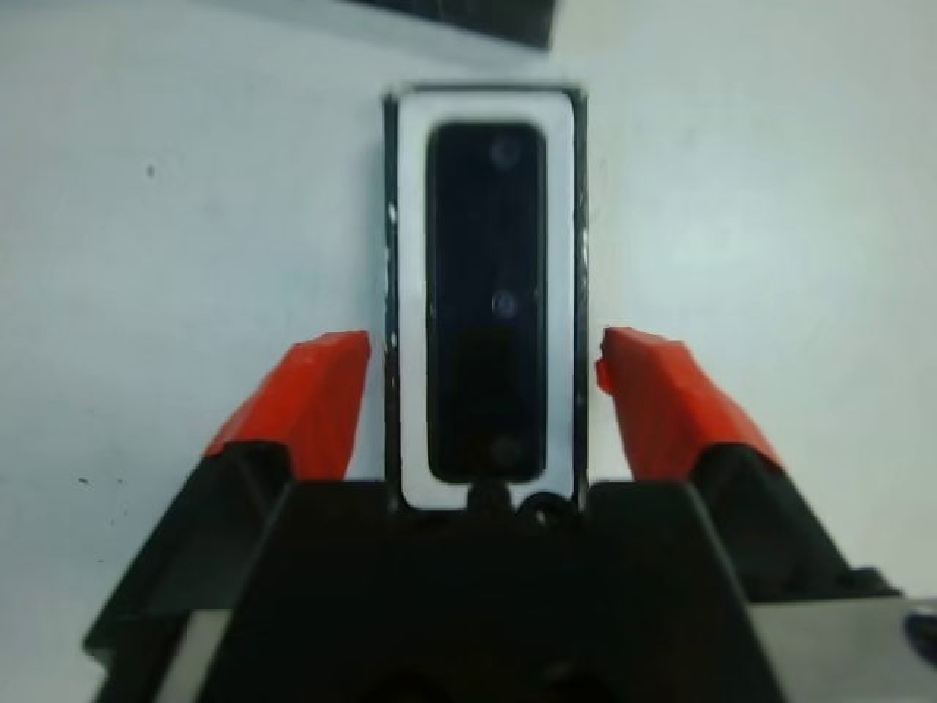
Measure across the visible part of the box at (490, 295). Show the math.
Real size ≈ 4.8 cm
Endpoints: (390, 296), (585, 295)
Apparent size = √((585 − 390)² + (296 − 295)²) = 195 px
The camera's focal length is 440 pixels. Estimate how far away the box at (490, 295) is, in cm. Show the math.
Distance from the camera = focal length × real size / apparent size = 440 × 4.8 / 195 = 10.8 cm
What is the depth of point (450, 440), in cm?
11.0
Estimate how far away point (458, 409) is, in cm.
10.9
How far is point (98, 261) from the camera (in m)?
0.127
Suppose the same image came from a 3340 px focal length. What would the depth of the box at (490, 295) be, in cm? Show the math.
Distance from the camera = focal length × real size / apparent size = 3340 × 4.8 / 195 = 82.2 cm
